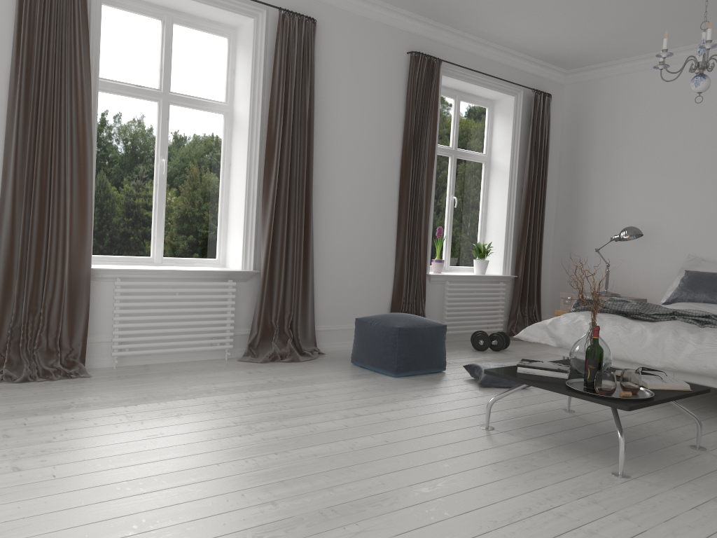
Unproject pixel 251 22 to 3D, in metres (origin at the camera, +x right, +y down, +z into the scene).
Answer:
(-0.83, -1.90, 4.80)

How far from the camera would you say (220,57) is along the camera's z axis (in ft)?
16.3

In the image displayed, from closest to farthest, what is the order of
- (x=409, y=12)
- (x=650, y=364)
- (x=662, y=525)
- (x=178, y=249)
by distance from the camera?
1. (x=662, y=525)
2. (x=650, y=364)
3. (x=178, y=249)
4. (x=409, y=12)

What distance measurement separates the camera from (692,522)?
2.27 m

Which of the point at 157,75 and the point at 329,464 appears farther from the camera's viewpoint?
the point at 157,75

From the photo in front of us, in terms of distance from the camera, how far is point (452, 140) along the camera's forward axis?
260 inches

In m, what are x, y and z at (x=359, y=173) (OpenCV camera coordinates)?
(0.01, -0.84, 5.45)

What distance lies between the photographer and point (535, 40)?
6105mm

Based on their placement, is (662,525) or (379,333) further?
(379,333)

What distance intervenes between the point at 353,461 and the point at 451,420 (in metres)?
0.90

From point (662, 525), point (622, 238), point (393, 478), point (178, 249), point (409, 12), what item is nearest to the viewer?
point (662, 525)

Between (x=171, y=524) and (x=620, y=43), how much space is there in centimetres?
596

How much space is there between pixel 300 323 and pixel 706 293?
11.3 ft

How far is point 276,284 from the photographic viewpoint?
15.9ft

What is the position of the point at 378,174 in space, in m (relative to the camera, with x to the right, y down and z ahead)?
(0.18, -0.85, 5.58)

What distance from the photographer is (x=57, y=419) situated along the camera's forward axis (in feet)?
9.98

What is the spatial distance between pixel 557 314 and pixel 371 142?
264 centimetres

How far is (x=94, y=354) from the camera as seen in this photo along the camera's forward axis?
4.18 metres

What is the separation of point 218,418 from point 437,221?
3931 millimetres

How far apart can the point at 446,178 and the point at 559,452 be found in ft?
13.4

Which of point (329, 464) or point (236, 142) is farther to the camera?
point (236, 142)

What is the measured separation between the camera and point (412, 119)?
568 centimetres

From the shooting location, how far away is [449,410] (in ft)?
11.9
